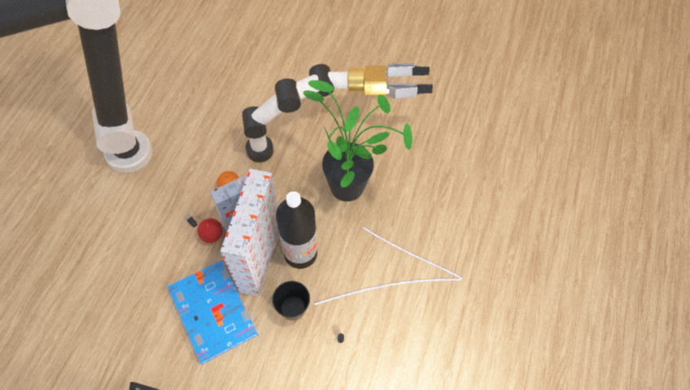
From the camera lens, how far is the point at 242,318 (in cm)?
138.2

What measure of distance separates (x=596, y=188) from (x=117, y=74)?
4.220ft

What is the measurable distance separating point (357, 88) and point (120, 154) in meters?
0.672

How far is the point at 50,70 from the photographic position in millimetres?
1749

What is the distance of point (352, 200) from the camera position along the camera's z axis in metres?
1.551

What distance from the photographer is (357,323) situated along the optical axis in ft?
4.581

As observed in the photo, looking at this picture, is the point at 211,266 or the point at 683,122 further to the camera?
the point at 683,122

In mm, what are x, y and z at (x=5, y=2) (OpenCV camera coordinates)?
(-650, -370, 1087)

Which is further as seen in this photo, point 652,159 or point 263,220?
point 652,159

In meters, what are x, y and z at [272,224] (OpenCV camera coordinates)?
(-0.179, 0.073, 1.395)

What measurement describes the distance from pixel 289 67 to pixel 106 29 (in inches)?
26.67

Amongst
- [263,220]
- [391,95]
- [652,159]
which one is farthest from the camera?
[652,159]

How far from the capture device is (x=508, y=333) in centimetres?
139.2

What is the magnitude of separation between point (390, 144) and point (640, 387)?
0.881 meters

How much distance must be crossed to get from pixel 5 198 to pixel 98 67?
21.77 inches

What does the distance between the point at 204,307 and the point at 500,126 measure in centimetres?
98.2

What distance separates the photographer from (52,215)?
59.78 inches

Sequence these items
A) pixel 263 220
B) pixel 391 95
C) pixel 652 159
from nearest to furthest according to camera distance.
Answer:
pixel 263 220 < pixel 391 95 < pixel 652 159

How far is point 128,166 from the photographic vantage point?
1556 mm

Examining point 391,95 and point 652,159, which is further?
point 652,159

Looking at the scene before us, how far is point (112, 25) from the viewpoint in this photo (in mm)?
1190

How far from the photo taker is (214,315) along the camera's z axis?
138.4cm

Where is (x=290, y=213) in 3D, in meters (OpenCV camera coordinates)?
(-0.119, 0.040, 1.229)
